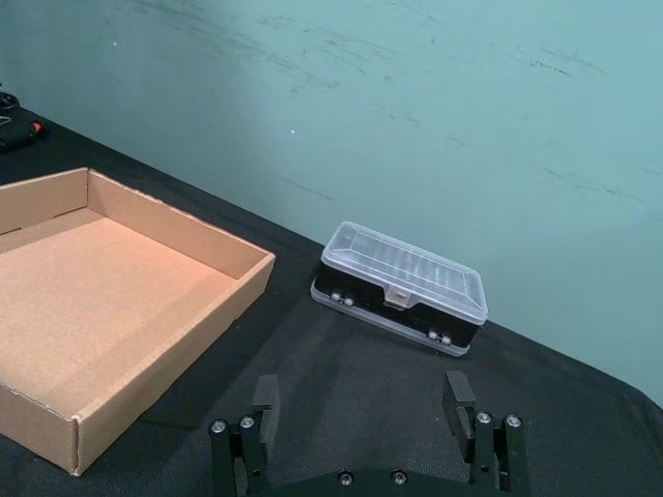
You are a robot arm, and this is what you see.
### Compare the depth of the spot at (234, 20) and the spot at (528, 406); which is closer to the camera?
the spot at (528, 406)

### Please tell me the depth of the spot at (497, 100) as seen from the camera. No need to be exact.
approximately 60cm

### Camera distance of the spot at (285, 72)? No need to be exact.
approximately 69cm

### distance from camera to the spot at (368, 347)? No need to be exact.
approximately 35cm

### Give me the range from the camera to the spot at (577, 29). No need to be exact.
approximately 53cm

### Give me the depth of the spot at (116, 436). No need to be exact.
approximately 21cm

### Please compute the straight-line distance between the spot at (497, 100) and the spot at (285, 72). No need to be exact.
approximately 34cm

